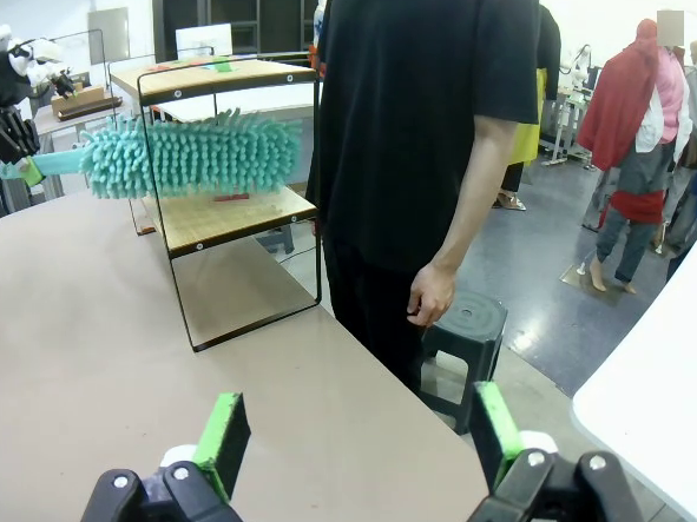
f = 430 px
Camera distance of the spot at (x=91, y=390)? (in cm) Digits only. 46.9
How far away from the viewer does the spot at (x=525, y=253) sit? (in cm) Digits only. 249.5
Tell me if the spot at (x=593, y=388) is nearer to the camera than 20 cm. No
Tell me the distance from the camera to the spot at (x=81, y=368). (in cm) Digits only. 50.1
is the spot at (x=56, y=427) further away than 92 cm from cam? No
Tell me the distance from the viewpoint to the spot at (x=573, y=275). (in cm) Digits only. 230.5
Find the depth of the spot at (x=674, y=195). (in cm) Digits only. 240.7
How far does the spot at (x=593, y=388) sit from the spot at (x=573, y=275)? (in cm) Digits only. 207.6
